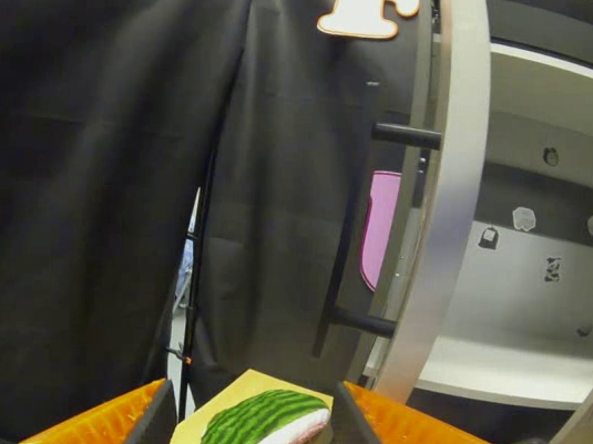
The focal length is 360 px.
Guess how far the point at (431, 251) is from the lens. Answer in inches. The point at (431, 251) sits about 4.5 in away.
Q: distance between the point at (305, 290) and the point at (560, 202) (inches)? Somewhere around 22.8 in.
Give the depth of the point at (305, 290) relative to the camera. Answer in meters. Depth: 0.783 m.
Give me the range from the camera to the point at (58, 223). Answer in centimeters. Estimated at 40.2 cm.
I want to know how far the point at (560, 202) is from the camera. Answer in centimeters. The camera is 51.6 cm from the point at (560, 202).
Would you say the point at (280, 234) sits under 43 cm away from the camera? no
